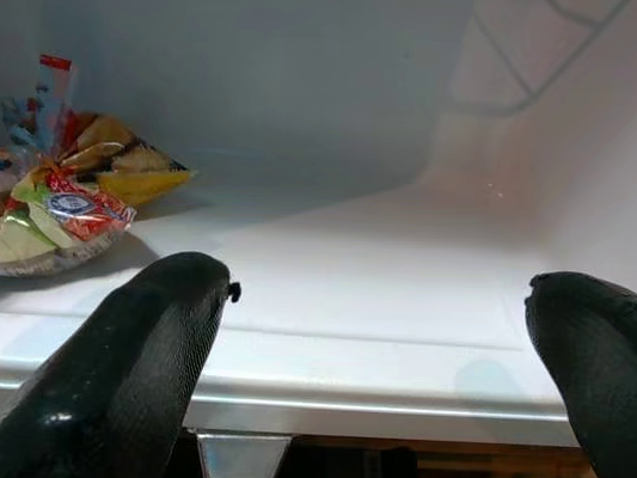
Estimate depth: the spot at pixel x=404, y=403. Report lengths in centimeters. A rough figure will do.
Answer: 20 cm
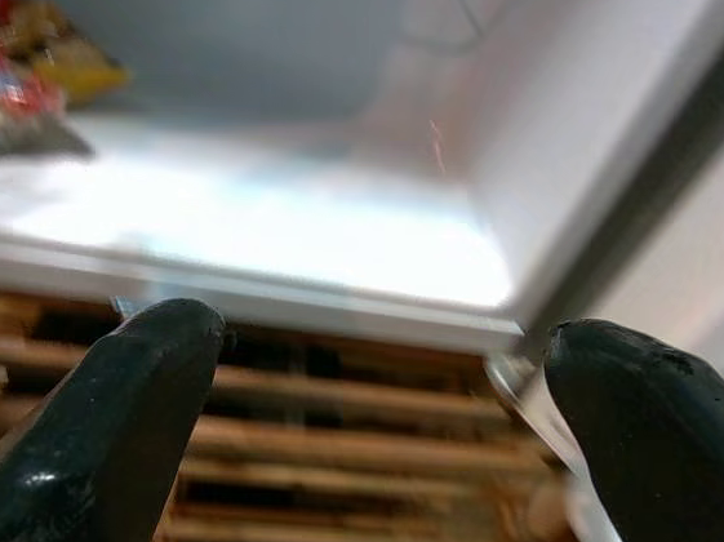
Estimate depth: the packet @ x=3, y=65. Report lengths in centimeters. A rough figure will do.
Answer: 24 cm
